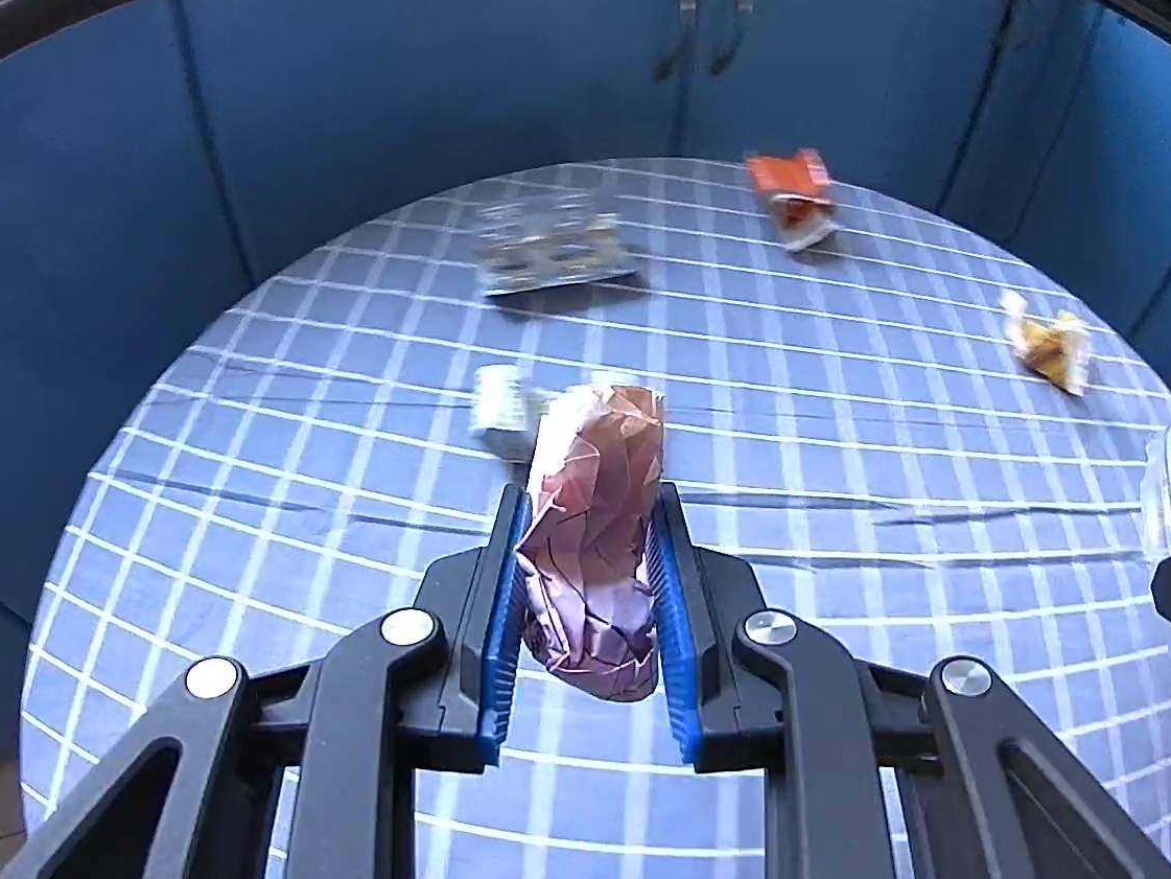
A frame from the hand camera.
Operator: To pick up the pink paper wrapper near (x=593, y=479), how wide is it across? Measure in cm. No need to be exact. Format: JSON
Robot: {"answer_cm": 2}
